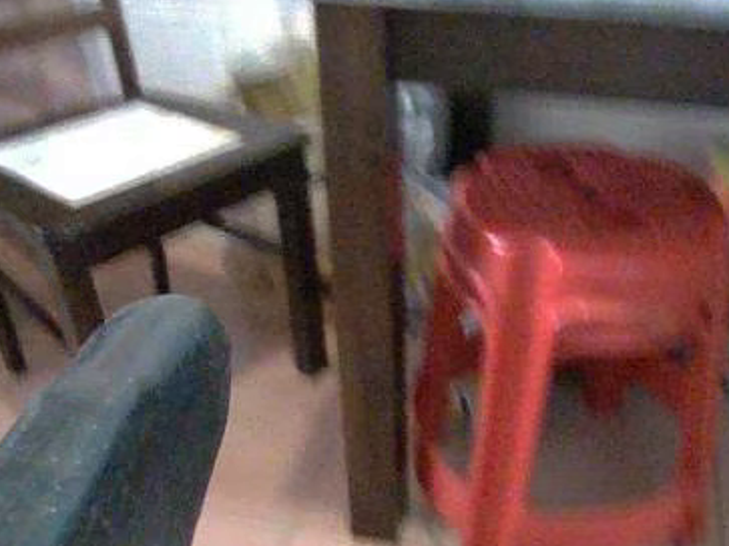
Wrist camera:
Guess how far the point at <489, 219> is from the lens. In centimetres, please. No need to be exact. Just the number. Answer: 83
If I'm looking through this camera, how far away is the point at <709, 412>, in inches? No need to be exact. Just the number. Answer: 35
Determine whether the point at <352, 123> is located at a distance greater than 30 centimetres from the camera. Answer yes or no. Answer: Yes.
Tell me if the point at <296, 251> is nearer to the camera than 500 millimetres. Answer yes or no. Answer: No.
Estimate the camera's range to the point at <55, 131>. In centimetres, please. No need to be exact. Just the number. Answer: 116
